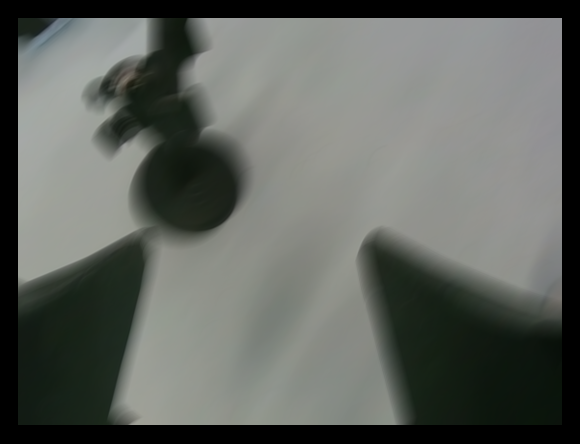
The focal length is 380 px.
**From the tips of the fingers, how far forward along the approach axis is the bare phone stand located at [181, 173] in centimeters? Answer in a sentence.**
Depth-wise, along the approach, the bare phone stand located at [181, 173] lies in front of the fingers by 16.7 cm.

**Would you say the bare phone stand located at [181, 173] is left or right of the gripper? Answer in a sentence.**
To line up with the bare phone stand located at [181, 173], the gripper must shift left.

